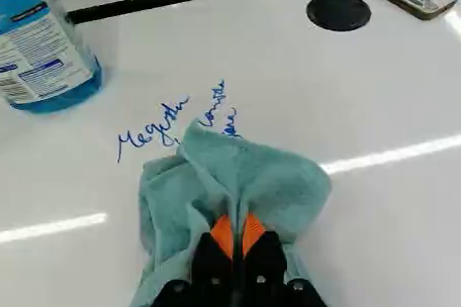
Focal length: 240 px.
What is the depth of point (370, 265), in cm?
20.6
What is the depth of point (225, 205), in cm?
18.3
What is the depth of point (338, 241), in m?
0.21
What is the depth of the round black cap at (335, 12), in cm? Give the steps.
True span ≈ 9.1 cm
Edges: (306, 12), (370, 12)
Span in the image = 370 - 306 = 64 px
Depth = focal length · true span / span in the image = 240 · 9.1 / 64 = 34.1 cm
